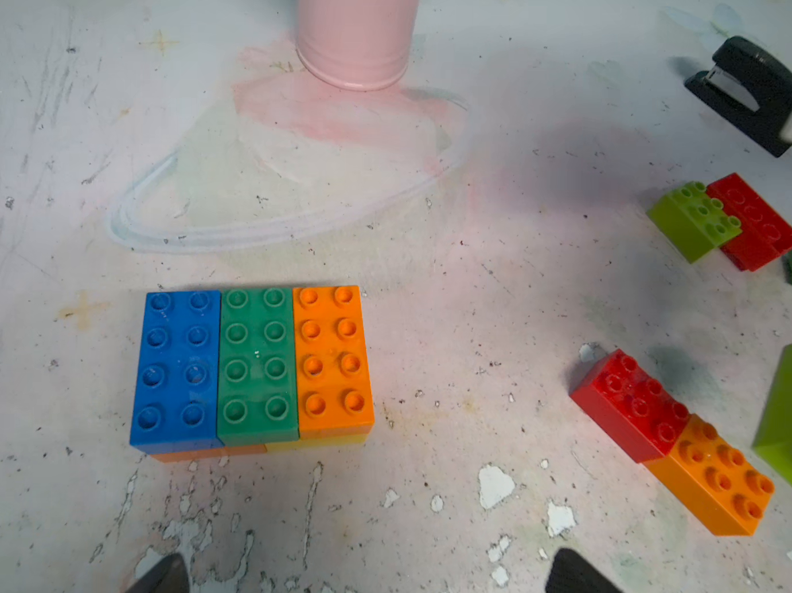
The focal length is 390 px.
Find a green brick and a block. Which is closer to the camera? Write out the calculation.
Green brick: at (257, 383), depth ~ 16.2 cm
Block: at (708, 474), depth ~ 19.0 cm
Comparison: 16.2 < 19.0
Answer: green brick
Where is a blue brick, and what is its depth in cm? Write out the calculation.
Location: (176, 374)
Opposite edges: (174, 292), (176, 451)
Span in the image = sqrt((176 - 174)**2 + (451 - 292)**2) = 159 px
True span ~ 6.5 cm
Distance from the camera = focal length * true span / span in the image = 390 * 6.5 / 159 = 15.9 cm
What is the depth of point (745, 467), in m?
0.20
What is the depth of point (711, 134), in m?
0.34
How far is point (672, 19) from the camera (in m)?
0.41
